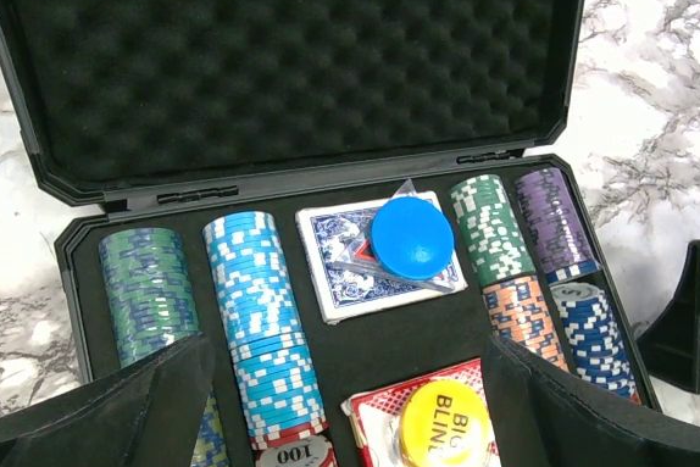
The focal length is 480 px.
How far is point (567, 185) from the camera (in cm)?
34.8
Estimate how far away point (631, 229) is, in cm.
42.6
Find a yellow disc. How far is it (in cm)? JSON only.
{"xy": [445, 421], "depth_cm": 24.7}
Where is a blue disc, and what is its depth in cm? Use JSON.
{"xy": [414, 242], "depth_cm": 26.8}
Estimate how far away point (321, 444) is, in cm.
24.2
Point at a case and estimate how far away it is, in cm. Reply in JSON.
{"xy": [177, 110], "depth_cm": 25.9}
